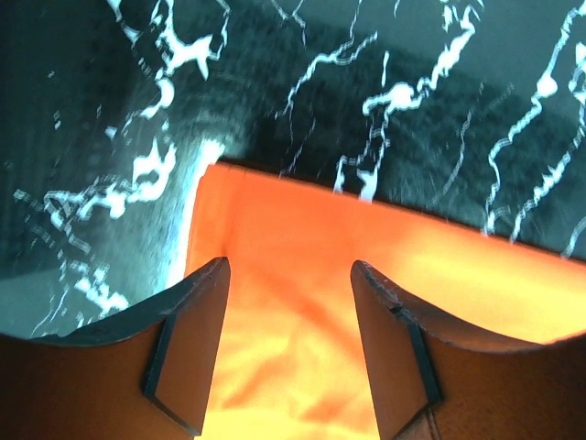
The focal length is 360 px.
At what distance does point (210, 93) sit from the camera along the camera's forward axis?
5.55 inches

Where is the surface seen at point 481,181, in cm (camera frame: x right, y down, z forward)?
(7.9, -1.8, 14.9)

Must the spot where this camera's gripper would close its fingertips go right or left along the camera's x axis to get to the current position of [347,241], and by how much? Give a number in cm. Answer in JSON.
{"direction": "right", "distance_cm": 2.5}

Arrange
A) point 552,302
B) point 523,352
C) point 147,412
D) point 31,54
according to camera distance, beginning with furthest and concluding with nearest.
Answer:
point 552,302
point 31,54
point 147,412
point 523,352

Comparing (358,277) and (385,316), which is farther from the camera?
(358,277)

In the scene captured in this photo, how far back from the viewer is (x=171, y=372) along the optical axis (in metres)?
0.08

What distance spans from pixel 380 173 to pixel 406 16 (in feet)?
0.19

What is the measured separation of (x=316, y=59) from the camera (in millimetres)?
136

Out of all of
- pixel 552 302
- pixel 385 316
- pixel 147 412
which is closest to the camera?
pixel 147 412

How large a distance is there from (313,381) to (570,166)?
151mm

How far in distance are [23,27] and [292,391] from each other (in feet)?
0.65

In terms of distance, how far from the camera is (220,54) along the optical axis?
0.14 m

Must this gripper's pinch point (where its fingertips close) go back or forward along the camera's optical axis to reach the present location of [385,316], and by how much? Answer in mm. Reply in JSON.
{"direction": "back", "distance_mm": 50}

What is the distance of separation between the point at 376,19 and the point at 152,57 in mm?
87

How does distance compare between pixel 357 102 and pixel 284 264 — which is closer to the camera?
pixel 357 102

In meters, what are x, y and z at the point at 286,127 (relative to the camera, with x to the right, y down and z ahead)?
(-0.003, -0.039, 0.144)

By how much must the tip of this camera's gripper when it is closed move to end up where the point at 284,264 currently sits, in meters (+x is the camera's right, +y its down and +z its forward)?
(-0.003, -0.001, 0.013)

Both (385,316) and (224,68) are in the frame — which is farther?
(224,68)

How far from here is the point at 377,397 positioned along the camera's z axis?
0.11 metres

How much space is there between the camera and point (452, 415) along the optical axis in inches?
2.42

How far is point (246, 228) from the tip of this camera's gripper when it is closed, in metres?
0.03

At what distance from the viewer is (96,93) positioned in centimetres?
14.2

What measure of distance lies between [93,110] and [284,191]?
0.276ft

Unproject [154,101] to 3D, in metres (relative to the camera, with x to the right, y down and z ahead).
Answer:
(-0.056, -0.049, 0.142)

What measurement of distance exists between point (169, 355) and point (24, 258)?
5.13 inches

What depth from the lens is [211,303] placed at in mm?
119

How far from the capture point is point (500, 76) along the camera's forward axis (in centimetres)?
13.7
